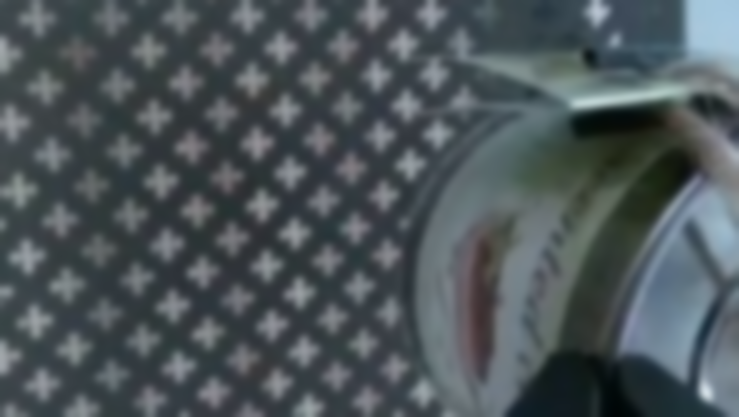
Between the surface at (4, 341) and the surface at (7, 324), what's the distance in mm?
7 millimetres.
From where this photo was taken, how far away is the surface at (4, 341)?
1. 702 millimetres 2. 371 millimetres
2
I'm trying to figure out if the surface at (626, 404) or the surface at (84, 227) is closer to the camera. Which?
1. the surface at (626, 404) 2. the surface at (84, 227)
1
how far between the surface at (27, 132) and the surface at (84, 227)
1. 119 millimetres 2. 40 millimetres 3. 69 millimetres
2
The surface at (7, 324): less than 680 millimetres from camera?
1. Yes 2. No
1
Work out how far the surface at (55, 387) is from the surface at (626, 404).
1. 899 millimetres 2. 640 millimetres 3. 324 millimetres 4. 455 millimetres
3
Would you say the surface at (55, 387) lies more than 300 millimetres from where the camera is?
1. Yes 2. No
1
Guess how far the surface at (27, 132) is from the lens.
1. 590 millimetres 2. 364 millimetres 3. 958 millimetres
2
